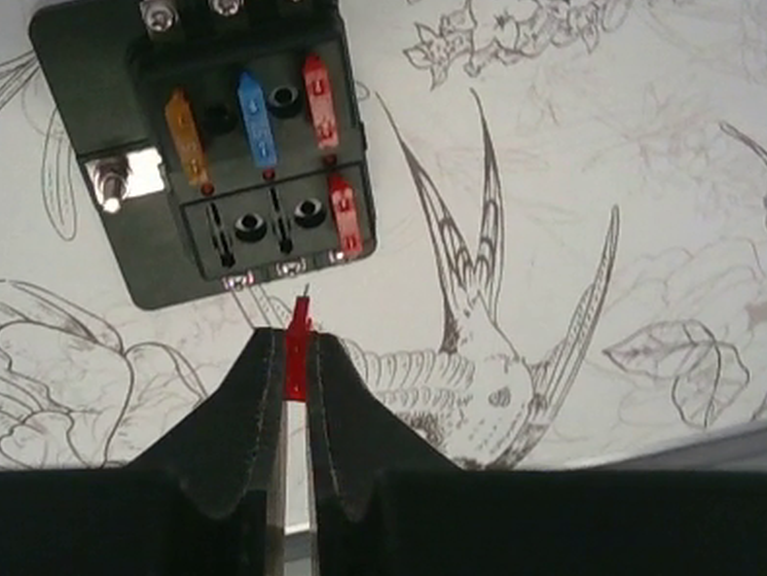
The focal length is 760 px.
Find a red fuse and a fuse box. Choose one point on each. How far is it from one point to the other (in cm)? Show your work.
Red fuse: at (316, 76), depth ≈ 16.6 cm
Fuse box: at (203, 90), depth ≈ 17.0 cm
Gap in the image plane ≈ 2.5 cm
Depth gap = 17.0 − 16.6 = 0.4 cm
Straight-line distance = √(gap in the image plane² + depth gap²) = √(2.5² + 0.4²) = 2.5 cm
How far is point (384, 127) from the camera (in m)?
0.202
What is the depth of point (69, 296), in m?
0.216
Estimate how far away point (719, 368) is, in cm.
27.2
